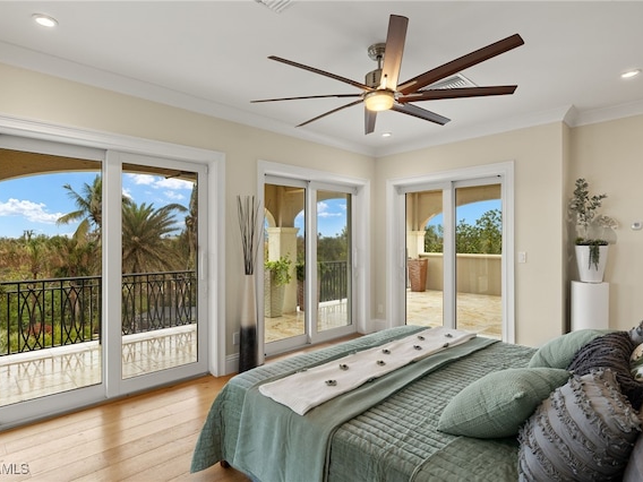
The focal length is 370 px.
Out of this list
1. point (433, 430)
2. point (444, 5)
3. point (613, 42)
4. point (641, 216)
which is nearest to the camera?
point (433, 430)

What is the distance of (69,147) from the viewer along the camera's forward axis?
2919mm

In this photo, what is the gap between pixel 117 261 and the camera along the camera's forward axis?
3.13 metres

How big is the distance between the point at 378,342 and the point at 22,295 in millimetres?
2716

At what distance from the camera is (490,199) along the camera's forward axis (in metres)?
4.51

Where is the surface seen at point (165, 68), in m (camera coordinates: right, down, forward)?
(-1.22, -1.36, 2.89)

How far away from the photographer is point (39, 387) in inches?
113

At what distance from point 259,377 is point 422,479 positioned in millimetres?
1100

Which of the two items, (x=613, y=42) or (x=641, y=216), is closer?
(x=613, y=42)

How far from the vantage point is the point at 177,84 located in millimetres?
3196

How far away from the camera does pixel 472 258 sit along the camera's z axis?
4681 mm

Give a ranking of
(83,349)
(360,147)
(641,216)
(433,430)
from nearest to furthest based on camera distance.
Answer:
1. (433,430)
2. (83,349)
3. (641,216)
4. (360,147)

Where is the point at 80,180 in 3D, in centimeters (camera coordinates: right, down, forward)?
(-198, -50, 302)

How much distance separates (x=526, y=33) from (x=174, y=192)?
3.10 m

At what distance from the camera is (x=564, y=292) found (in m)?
3.92

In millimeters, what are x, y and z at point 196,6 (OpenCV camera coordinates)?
(-720, -1350, 2123)

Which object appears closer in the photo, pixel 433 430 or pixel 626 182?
pixel 433 430

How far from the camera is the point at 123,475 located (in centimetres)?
211

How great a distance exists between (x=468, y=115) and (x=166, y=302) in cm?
366

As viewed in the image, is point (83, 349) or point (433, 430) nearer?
point (433, 430)

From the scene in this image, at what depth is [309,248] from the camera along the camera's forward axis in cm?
478

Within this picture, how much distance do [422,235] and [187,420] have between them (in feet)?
12.0

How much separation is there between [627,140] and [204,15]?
4.08m
